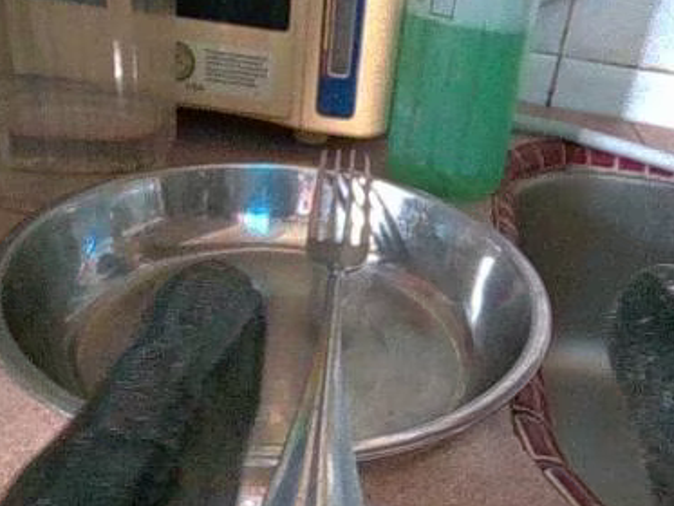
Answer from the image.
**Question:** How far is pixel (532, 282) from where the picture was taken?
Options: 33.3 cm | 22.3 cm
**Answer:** 22.3 cm

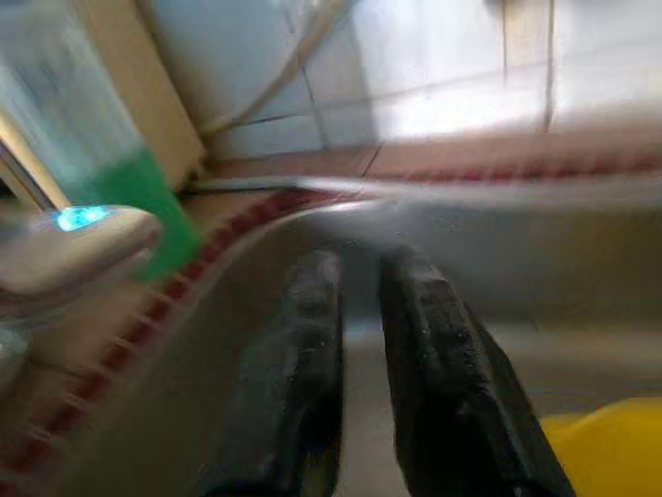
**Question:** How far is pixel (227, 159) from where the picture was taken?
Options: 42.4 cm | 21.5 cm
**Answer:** 42.4 cm

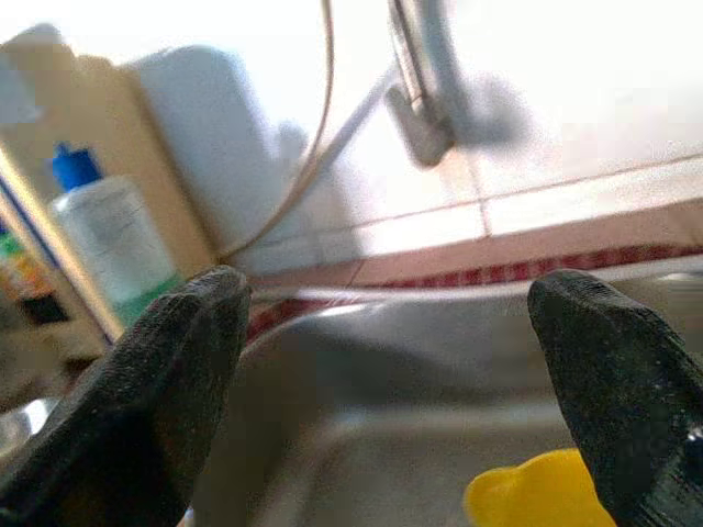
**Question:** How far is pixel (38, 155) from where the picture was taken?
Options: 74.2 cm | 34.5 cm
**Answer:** 34.5 cm

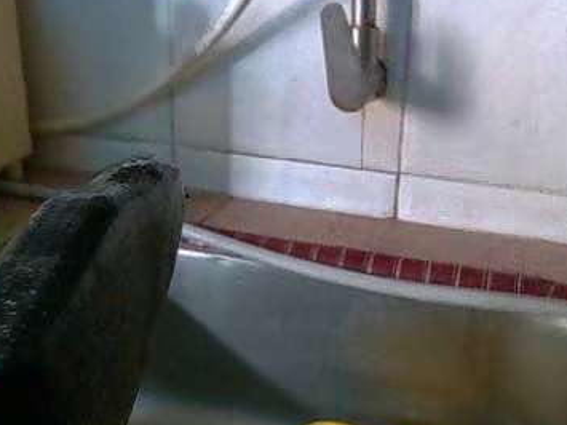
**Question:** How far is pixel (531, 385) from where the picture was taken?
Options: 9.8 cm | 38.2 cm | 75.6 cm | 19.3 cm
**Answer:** 38.2 cm

